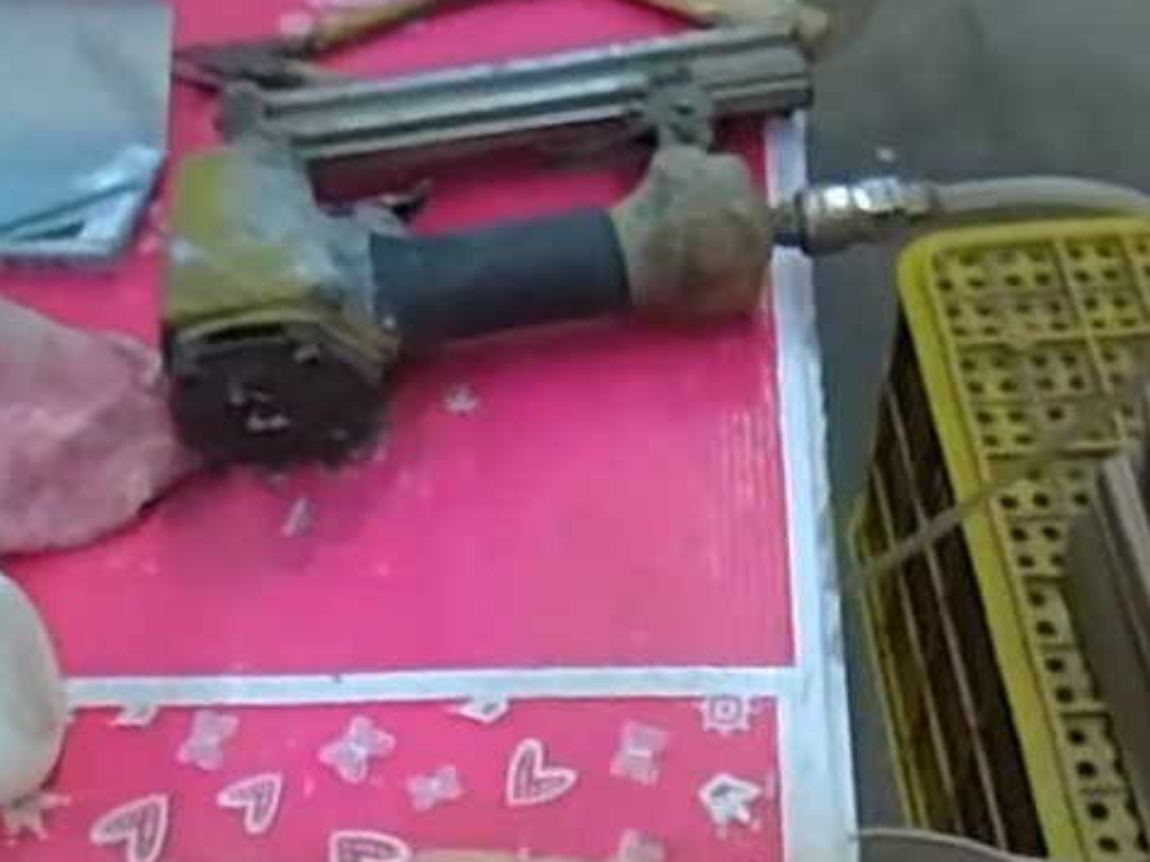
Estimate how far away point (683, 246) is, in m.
0.54
